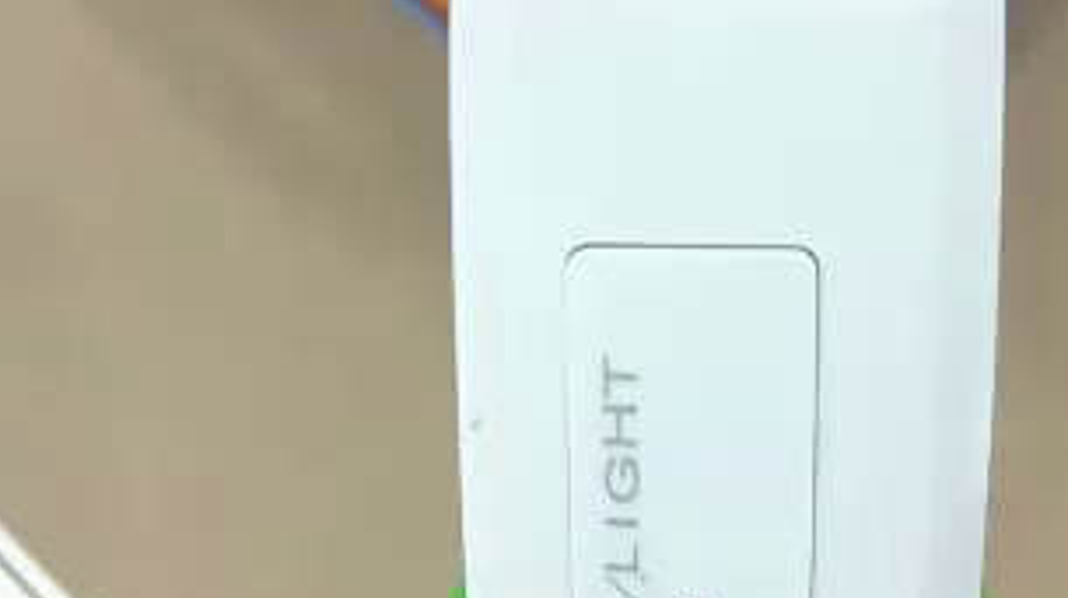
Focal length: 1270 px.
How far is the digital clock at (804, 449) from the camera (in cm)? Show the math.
Physical size ≈ 4.4 cm
Edge pixels: (463, 449), (989, 449)
Apparent size = 989 − 463 = 526 px
Distance = focal length × physical size / apparent size = 1270 × 4.4 / 526 = 10.6 cm
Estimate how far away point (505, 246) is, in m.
0.102
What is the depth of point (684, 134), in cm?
9.9
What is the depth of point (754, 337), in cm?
10.1
